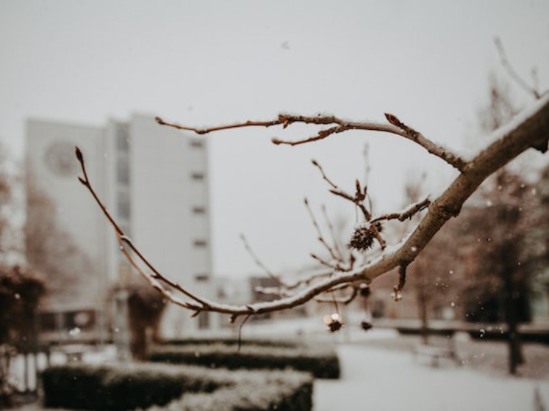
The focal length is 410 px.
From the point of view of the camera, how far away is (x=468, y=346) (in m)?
18.7

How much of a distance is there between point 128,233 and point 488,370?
27.9 meters

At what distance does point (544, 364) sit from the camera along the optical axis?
1334cm

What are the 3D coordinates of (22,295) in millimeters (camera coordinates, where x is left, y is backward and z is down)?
(6813, -10990, 2433)

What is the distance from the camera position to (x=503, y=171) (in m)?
13.5

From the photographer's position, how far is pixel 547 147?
49.6 inches

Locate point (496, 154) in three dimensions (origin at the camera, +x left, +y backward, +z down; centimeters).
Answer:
(-66, -125, -15)

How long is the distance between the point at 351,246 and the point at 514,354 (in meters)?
13.3

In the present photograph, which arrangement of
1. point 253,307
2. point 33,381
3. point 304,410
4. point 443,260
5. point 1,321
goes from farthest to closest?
1. point 443,260
2. point 33,381
3. point 1,321
4. point 304,410
5. point 253,307

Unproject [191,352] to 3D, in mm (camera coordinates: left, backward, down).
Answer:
(2793, -13792, 4952)

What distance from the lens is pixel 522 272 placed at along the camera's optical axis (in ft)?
59.7

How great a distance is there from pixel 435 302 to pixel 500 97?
10263mm

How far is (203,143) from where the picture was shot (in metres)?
38.1

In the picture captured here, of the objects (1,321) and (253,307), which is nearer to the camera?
(253,307)

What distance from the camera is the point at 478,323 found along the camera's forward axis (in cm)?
2301

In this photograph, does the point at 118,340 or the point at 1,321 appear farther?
the point at 118,340

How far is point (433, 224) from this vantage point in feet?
4.83

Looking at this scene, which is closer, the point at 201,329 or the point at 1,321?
the point at 1,321

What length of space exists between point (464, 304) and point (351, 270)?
21.0 metres

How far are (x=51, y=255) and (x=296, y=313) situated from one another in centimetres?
3121

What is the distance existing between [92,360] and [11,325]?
8005mm

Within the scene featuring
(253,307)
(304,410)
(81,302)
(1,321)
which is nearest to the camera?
(253,307)

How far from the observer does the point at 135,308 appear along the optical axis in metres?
15.1
